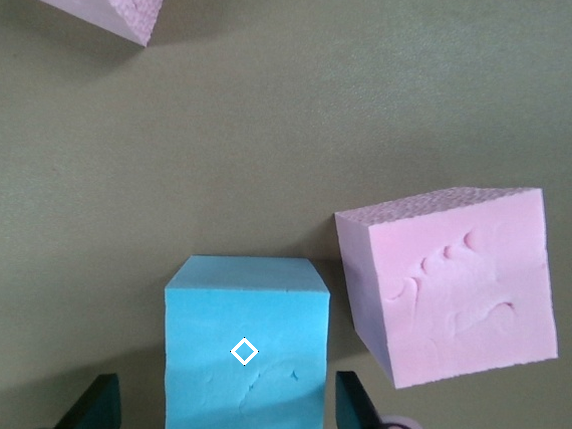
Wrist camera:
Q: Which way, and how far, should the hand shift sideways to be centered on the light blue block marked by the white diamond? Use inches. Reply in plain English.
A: Approximately 0.3 in to the right.
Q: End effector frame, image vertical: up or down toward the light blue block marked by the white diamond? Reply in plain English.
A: Go up to aim at the light blue block marked by the white diamond.
